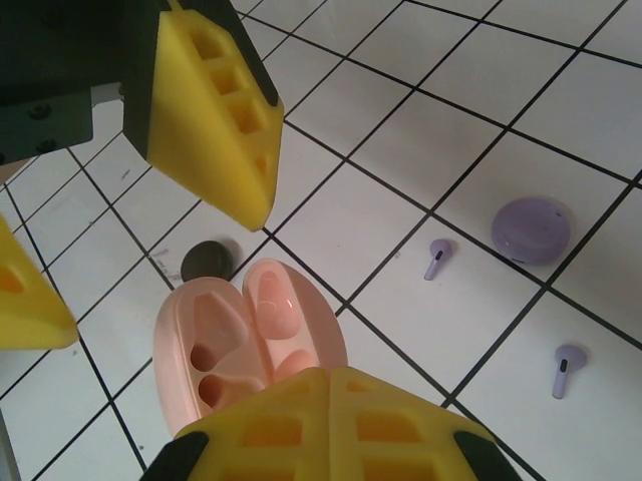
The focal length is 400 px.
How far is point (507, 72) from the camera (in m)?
0.356
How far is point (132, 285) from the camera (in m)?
0.392
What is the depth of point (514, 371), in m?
0.253
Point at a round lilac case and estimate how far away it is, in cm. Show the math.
Position in the image: (532, 228)
Opposite edges: (531, 196), (531, 265)
Size in the image = 265 - 196 = 69 px
True size ≈ 4.9 cm
Distance = focal length · true size / size in the image = 400 · 4.9 / 69 = 28.4 cm
